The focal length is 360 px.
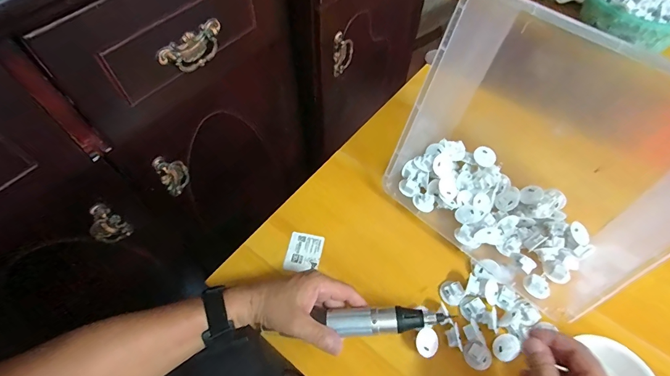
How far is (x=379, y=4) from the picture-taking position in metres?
0.652

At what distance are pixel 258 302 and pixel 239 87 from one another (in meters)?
0.327

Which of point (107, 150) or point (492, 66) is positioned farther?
point (492, 66)

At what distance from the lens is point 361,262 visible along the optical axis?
525 millimetres

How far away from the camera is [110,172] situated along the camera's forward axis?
0.473m

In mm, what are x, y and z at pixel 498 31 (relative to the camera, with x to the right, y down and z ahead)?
(208, -199, 461)

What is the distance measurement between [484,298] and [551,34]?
34.8cm

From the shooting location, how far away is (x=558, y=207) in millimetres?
518

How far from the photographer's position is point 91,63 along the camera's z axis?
1.226ft

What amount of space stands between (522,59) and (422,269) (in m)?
0.318

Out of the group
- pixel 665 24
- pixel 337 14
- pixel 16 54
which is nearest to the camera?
pixel 16 54

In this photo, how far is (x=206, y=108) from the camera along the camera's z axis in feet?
1.763

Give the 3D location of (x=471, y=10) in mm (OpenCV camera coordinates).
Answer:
(143, -186, 379)

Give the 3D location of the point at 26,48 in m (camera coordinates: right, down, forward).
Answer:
(-0.270, -0.122, 0.317)

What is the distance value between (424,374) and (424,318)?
8.5 centimetres

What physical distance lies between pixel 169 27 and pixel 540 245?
1.780 feet

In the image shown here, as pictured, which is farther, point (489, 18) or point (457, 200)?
point (457, 200)

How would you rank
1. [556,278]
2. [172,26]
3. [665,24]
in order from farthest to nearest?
[665,24]
[556,278]
[172,26]

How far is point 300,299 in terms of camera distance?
41.4 cm

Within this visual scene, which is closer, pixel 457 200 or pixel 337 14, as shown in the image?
pixel 457 200

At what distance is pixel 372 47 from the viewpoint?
71.5 cm

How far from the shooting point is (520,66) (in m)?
0.494

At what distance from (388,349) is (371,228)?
0.562ft
